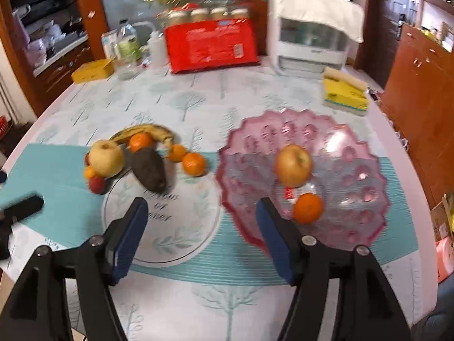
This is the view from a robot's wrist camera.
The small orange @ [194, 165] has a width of 0.037 m.
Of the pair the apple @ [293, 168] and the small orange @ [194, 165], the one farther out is the small orange.
